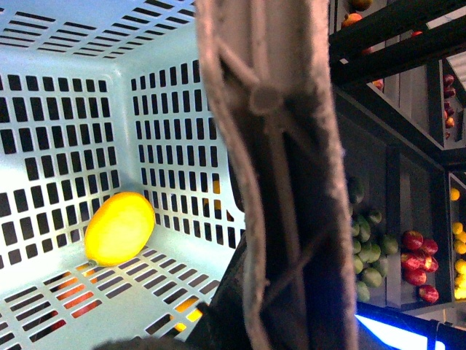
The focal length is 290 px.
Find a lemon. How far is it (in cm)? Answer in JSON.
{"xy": [120, 227], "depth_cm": 29.3}
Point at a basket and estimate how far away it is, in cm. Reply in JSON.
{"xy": [43, 132], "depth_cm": 27.3}
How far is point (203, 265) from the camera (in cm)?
30.2
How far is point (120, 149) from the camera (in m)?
0.33
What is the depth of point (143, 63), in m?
0.29
